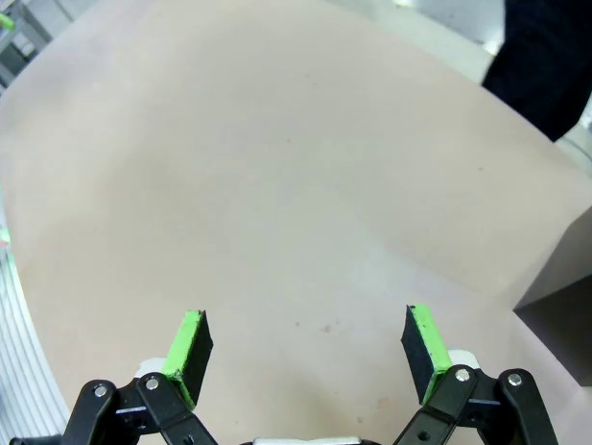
what's the real distance the spot at 238,406 to the spot at 523,239
[mm] Tell me briefly.
~300 millimetres

Looking at this photo, what's the depth of the spot at 523,239? [mm] Tell me briefly.
Roughly 279 millimetres.

Estimate the distance between the camera and the spot at 48,169. [mm] Tell me briefly.
About 444 millimetres.

Tell me the distance between the camera and the spot at 258,77. [mm] Tell me briefly.
Estimated at 411 millimetres.

Measure the straight-line distance from the spot at 100,309 to the spot at 236,374. [mm] Tell me briefly.
Close to 175 millimetres.

Please tell me the depth of the spot at 238,406 as seen from the camera. [mm] Tell me briefly.
It's about 276 millimetres away.

